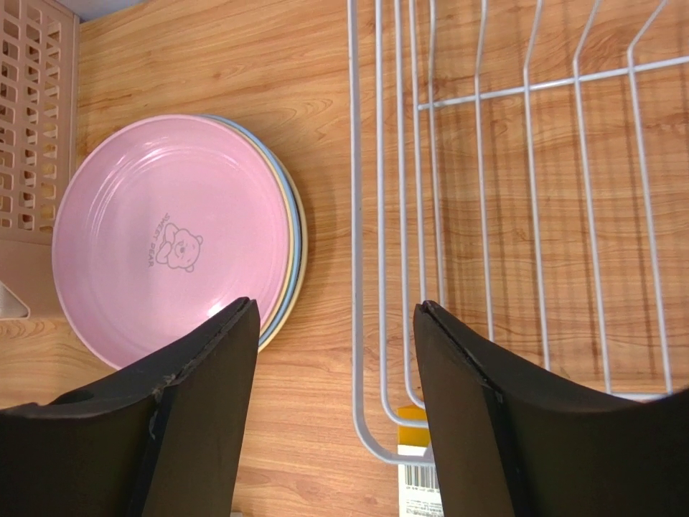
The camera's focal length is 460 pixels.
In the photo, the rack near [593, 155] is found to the right of the gripper.
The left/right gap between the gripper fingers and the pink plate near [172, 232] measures 13.1 cm to the left.
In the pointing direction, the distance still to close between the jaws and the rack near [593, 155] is 15.6 cm.
